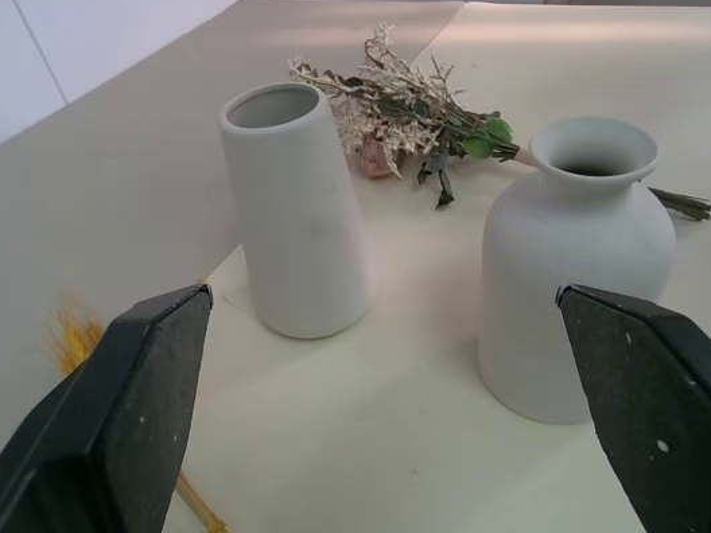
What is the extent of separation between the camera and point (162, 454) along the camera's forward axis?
0.241 feet

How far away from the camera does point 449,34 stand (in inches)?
27.90

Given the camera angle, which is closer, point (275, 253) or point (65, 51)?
point (275, 253)

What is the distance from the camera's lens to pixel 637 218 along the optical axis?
0.705 feet

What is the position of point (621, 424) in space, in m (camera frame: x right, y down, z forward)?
(0.042, 0.025, 0.085)

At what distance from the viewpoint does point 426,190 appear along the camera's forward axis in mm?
441

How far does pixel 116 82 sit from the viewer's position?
2.490ft

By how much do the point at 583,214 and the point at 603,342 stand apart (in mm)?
131

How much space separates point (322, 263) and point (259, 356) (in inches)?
3.09

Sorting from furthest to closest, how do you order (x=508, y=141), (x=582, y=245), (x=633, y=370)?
(x=508, y=141), (x=582, y=245), (x=633, y=370)

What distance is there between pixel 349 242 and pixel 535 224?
11.9 centimetres

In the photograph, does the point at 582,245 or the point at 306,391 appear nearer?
the point at 582,245

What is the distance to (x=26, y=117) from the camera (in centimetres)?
66.1

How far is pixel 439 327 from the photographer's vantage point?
328mm

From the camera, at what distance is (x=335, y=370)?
0.318 metres

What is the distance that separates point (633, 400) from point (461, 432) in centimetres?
20.7

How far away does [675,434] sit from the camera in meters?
0.071

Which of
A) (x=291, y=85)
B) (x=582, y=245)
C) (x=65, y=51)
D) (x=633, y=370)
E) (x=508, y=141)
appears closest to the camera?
(x=633, y=370)

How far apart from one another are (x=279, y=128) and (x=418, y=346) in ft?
0.496

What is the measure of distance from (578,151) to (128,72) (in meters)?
0.746

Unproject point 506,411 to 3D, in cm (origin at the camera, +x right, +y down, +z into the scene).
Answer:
(7.9, 7.6, 28.3)

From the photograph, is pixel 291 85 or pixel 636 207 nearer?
pixel 636 207

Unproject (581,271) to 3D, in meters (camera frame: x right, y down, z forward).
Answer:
(0.089, 0.002, 0.214)
